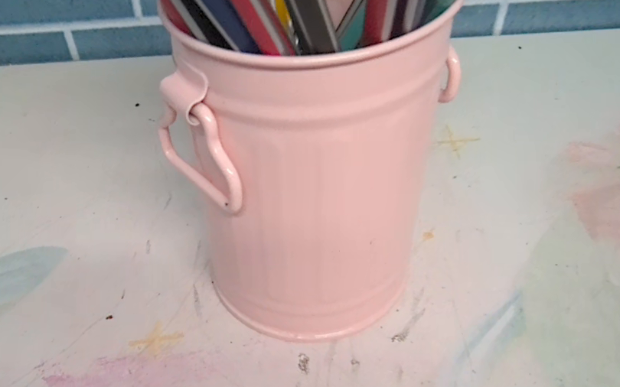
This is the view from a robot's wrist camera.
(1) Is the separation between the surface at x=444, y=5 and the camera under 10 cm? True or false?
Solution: False.
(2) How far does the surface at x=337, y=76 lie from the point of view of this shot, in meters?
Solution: It's roughly 0.143 m from the lens.
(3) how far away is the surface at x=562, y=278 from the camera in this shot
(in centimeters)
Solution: The camera is 23.2 cm from the surface at x=562, y=278.
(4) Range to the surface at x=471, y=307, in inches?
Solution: The surface at x=471, y=307 sits about 8.7 in away.
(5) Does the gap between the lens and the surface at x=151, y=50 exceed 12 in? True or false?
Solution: True.
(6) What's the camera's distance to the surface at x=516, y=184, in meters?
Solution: Close to 0.276 m.
